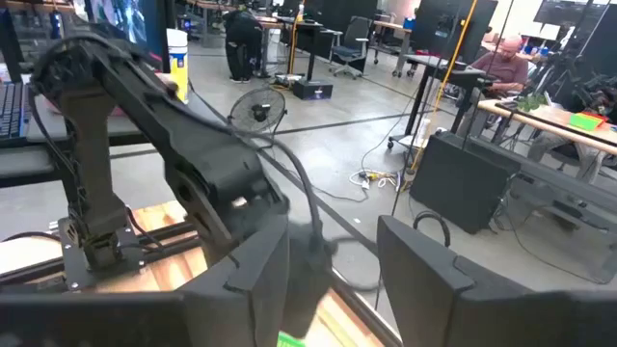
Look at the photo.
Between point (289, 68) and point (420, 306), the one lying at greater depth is point (289, 68).
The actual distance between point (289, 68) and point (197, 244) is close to 4.63 m.
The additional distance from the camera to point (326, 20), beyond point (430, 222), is 2.97 m.
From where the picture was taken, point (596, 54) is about 2.67 m away.
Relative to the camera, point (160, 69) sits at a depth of 0.78 m.
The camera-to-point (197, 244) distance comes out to 0.69 m.
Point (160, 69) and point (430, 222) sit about 2.07 m from each other.
